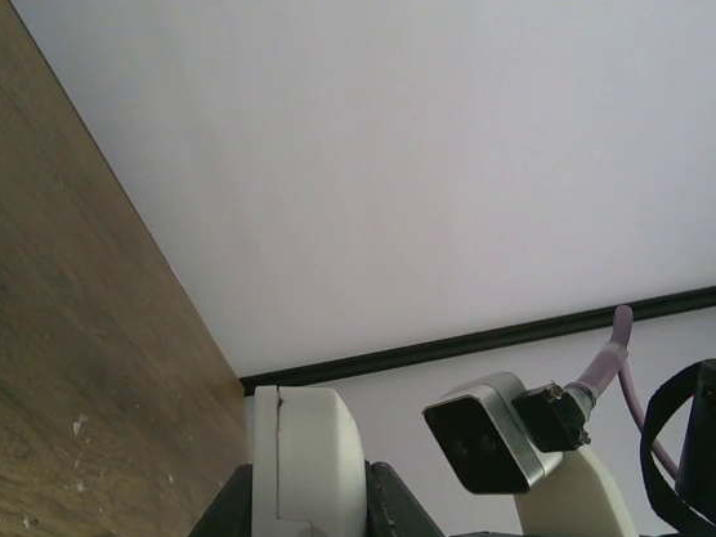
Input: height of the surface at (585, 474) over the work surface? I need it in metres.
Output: 0.286
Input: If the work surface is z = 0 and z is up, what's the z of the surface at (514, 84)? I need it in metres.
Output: 0.455
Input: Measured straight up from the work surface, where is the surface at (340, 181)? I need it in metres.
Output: 0.244
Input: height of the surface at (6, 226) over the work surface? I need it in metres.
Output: 0.000
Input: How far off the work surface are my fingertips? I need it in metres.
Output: 0.199
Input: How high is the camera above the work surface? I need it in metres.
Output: 0.211
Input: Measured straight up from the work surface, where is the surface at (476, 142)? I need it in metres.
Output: 0.417
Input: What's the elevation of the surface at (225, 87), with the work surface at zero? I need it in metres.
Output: 0.140
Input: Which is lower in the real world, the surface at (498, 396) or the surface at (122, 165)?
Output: surface at (122, 165)
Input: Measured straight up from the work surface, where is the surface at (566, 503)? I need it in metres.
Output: 0.279
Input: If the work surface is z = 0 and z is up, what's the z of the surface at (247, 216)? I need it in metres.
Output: 0.115
